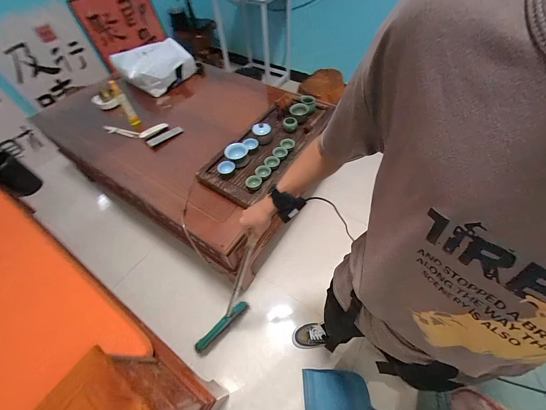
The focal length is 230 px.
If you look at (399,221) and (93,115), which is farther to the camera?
(93,115)

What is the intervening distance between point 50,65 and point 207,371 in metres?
2.134

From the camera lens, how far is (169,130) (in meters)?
1.188

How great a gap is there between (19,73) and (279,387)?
2349 mm

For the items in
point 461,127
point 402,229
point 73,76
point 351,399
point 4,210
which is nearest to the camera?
point 461,127

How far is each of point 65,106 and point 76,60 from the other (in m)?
0.677

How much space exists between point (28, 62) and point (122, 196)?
1139 mm

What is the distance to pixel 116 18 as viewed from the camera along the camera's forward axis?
1.711 metres

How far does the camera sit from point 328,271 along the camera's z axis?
1187 mm

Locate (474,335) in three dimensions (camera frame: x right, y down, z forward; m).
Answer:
(0.203, 0.132, 0.237)

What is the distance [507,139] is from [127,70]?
6.037ft

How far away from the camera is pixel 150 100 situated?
4.691 ft

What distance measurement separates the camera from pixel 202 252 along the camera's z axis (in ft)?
3.066

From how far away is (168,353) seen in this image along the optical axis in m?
0.900

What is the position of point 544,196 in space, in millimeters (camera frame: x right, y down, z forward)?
(173, -6, 149)

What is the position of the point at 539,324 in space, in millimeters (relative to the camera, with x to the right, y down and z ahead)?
(209, 94, 184)

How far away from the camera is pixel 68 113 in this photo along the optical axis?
4.249ft

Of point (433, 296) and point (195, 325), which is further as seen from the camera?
point (195, 325)

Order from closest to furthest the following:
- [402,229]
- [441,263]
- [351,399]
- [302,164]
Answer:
[441,263] < [402,229] < [302,164] < [351,399]

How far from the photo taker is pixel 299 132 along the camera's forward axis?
1.070 metres

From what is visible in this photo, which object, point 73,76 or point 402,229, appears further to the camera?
point 73,76

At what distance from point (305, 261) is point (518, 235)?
1084 millimetres

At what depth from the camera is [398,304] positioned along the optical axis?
32.1cm
